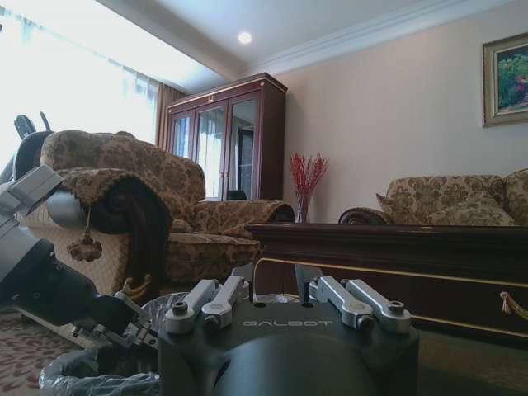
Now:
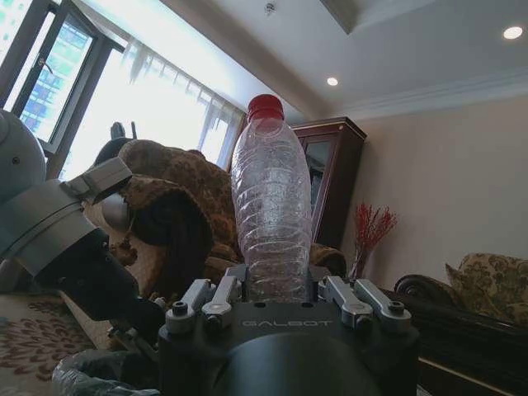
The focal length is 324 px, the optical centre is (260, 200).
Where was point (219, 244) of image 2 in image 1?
[173, 220]
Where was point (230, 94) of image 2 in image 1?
[141, 64]
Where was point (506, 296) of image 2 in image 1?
[425, 209]
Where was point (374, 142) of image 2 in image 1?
[295, 93]
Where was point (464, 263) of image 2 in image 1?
[389, 190]
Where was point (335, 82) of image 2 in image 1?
[248, 38]
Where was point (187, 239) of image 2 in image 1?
[147, 221]
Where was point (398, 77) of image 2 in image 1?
[307, 25]
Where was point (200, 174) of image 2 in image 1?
[136, 155]
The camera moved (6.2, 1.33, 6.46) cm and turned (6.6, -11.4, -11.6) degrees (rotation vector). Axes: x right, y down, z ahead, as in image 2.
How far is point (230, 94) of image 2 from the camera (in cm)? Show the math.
Same point in image 1: (141, 64)
Lens distortion: small
Corrected for the turn = (141, 64) rotated by (-6.6, 11.4, 11.6) degrees = (236, 98)
Disparity in x = 236 − 230 = 6 px, too small to triangulate
Depth by eye ≈ 391.6 cm
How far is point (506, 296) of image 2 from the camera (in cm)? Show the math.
Same point in image 1: (425, 209)
Lens distortion: small
Corrected for the turn = (425, 209) rotated by (-6.6, 11.4, 11.6) degrees = (510, 296)
Disparity in x = 510 − 506 = 4 px, too small to triangulate
Depth by eye ≈ 191.6 cm
